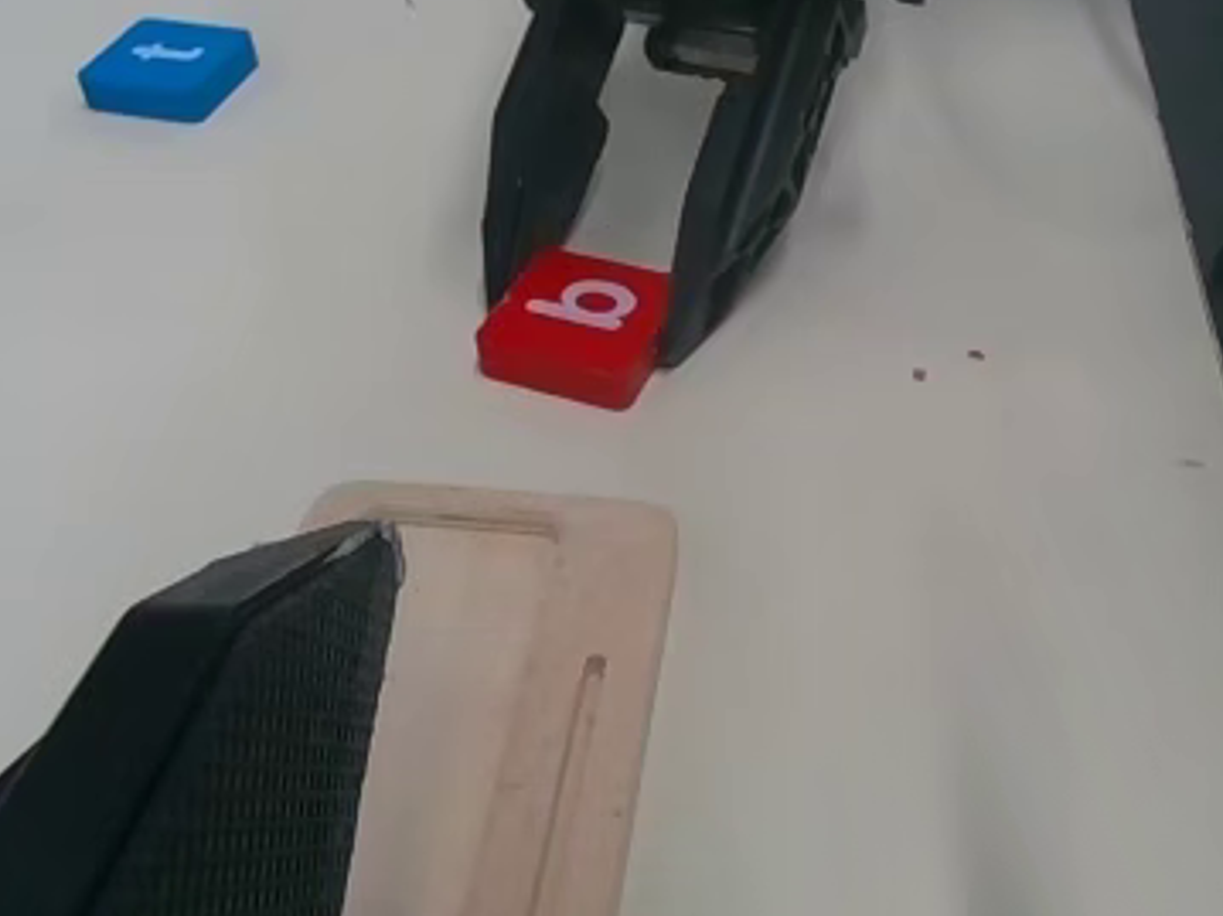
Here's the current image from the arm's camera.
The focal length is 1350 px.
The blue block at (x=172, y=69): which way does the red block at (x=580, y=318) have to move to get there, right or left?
left
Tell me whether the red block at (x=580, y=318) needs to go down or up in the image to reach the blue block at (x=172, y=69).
up
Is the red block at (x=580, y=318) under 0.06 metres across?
Yes.
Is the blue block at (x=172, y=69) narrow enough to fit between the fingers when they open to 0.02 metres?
No.
